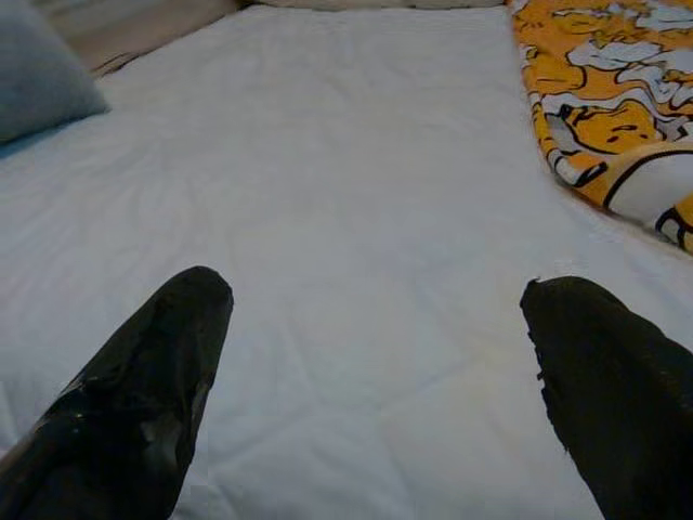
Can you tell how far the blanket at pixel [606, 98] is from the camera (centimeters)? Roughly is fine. 59 centimeters.
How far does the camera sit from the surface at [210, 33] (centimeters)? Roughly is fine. 98 centimeters.
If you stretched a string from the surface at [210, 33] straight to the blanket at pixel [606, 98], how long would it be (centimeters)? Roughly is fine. 81 centimeters.
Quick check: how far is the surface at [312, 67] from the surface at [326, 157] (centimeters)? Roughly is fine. 33 centimeters.
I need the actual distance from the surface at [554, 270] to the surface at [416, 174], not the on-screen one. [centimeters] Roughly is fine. 19 centimeters.
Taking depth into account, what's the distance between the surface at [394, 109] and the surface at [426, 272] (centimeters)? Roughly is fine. 34 centimeters.
